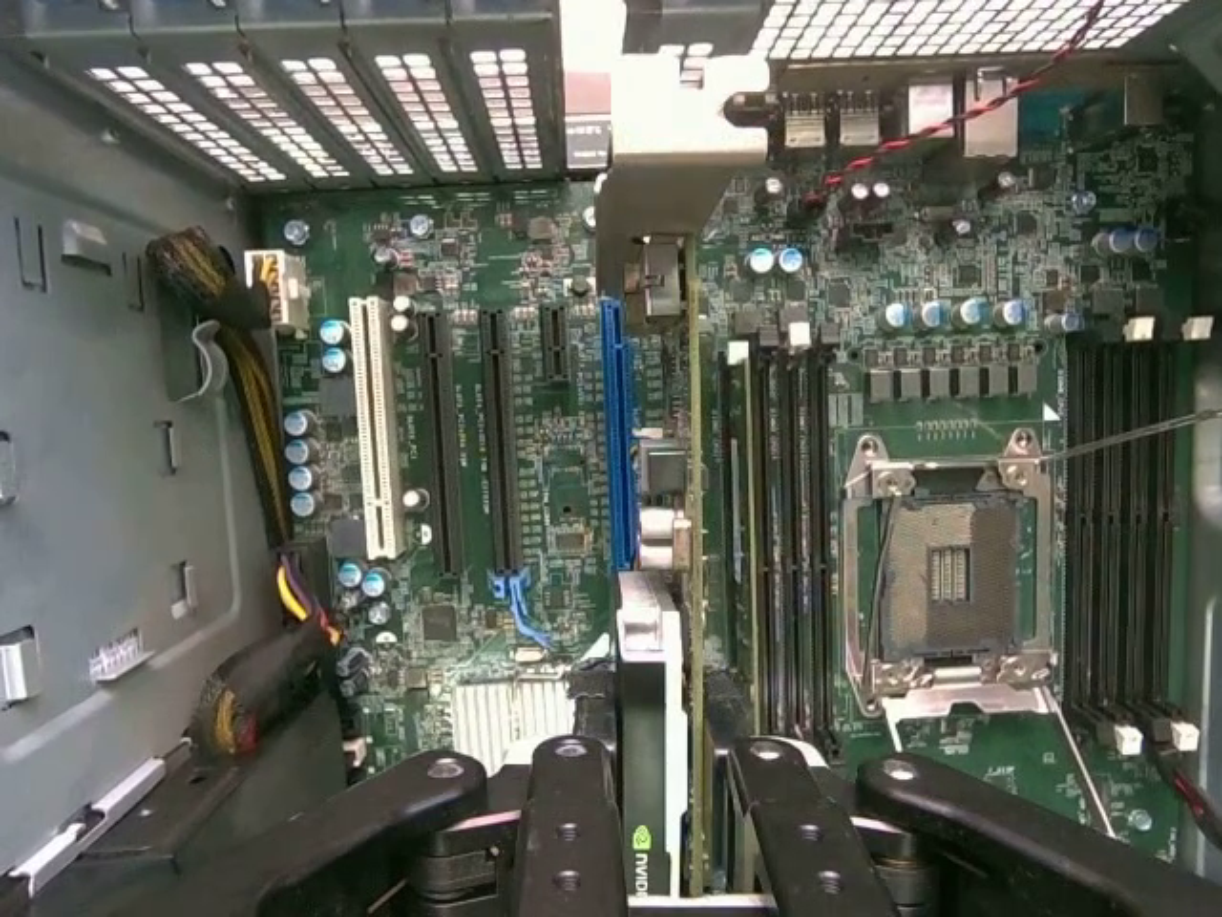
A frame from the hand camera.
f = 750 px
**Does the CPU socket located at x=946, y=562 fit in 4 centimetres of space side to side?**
no

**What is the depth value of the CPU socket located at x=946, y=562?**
26.7 centimetres

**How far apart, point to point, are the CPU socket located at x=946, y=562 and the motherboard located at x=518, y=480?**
15.5 centimetres

